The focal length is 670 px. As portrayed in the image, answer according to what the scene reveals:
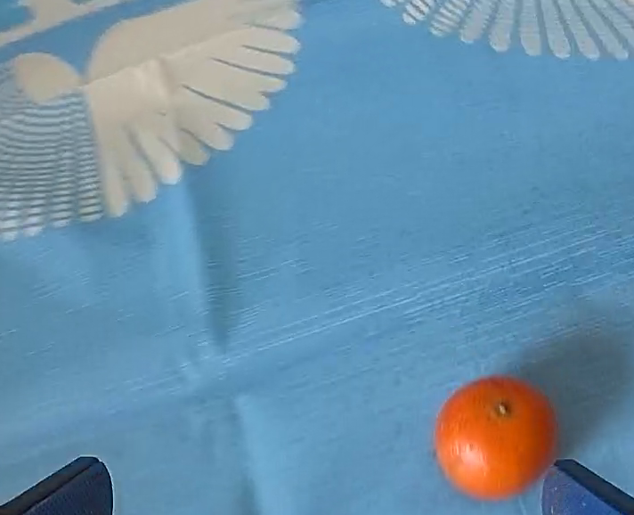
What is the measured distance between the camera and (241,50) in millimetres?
343

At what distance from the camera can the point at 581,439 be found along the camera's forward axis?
0.655 ft

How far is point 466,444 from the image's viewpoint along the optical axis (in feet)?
0.612

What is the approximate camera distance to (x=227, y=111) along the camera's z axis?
0.321 meters

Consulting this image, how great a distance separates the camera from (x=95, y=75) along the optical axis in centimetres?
35.4

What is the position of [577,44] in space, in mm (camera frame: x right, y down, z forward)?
(132, -111, 309)

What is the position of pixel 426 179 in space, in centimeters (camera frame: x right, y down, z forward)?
(4.6, -3.3, 27.4)

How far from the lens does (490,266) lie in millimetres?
244

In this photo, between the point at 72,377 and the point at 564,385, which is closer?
the point at 564,385

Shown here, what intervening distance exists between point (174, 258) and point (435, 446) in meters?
0.136

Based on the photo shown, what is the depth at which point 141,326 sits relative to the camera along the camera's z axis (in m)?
0.257

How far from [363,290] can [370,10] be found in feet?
0.586

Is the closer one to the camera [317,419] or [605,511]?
[605,511]

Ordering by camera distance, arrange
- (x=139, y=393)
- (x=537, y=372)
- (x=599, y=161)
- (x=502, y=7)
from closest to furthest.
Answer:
(x=537, y=372) < (x=139, y=393) < (x=599, y=161) < (x=502, y=7)

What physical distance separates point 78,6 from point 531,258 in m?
0.290

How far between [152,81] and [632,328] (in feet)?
0.869

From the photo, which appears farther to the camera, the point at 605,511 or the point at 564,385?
the point at 564,385

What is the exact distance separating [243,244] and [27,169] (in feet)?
0.461

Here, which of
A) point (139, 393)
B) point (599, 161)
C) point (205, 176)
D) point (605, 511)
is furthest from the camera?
point (205, 176)

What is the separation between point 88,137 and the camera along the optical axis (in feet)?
1.085

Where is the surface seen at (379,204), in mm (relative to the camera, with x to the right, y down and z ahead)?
(25, -22, 270)

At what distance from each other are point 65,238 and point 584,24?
11.14 inches

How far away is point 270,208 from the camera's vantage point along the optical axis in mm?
280
